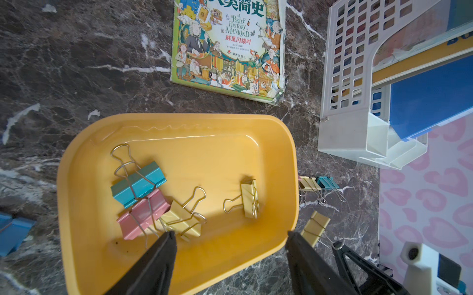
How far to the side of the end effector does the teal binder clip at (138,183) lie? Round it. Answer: Left by 0.10 m
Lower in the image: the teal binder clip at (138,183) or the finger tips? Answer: The finger tips
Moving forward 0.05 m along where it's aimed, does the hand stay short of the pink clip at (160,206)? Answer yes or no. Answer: Yes
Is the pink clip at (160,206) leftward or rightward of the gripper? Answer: Left
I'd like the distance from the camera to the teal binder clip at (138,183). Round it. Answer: 0.18 m
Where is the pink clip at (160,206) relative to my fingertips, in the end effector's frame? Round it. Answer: Left by 0.08 m, then down by 0.05 m, then forward by 0.07 m
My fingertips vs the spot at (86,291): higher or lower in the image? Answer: Higher
